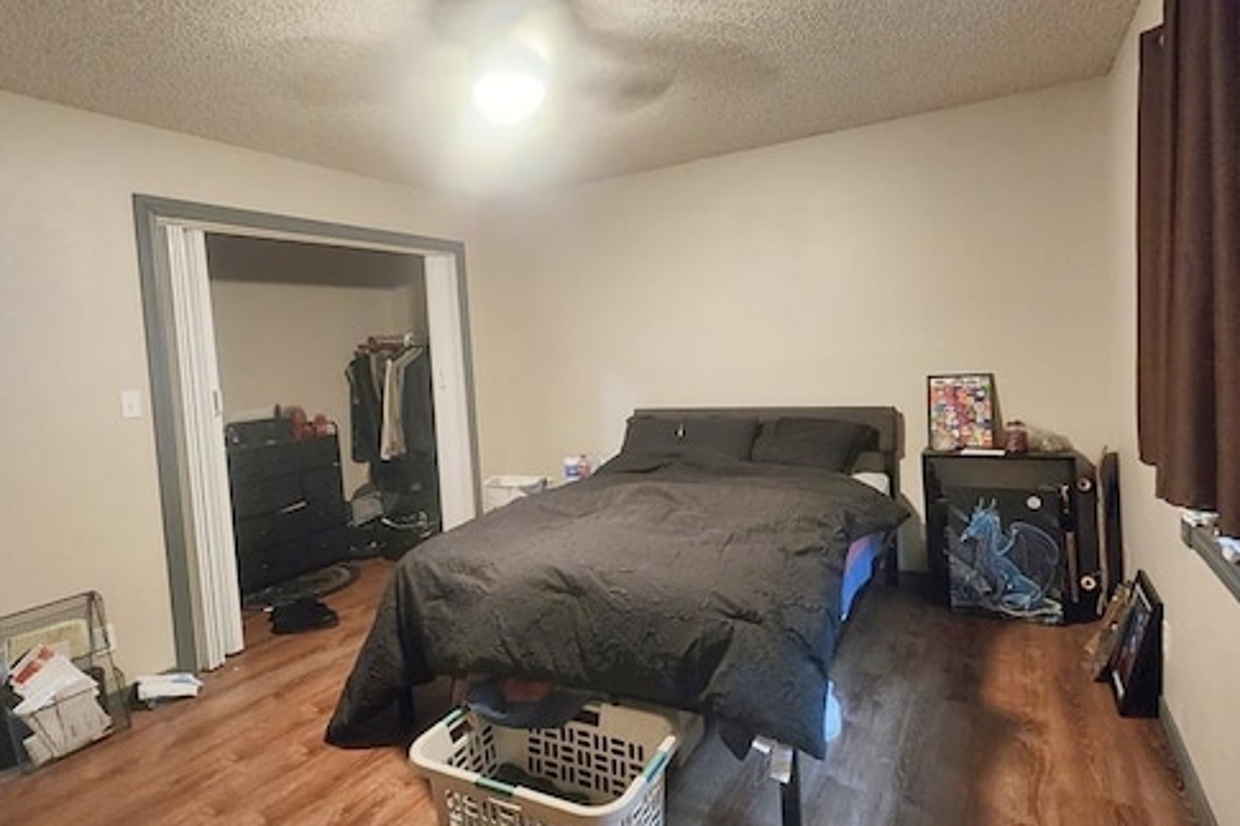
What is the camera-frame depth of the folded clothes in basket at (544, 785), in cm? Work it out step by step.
Edges: (490, 771), (590, 798)
Actual size parallel to the image plane ≈ 30.1 cm
Size in the image = √((590 - 490)² + (798 - 771)²) = 104 px
Focal length ≈ 690 px
Distance from the camera = focal length × actual size / size in the image = 690 × 30.1 / 104 = 199.7 cm
